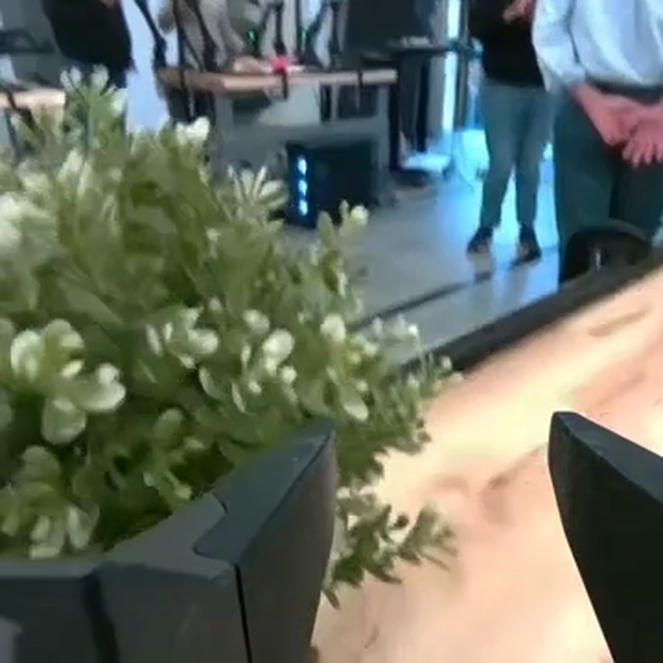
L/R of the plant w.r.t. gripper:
left
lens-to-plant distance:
12 centimeters
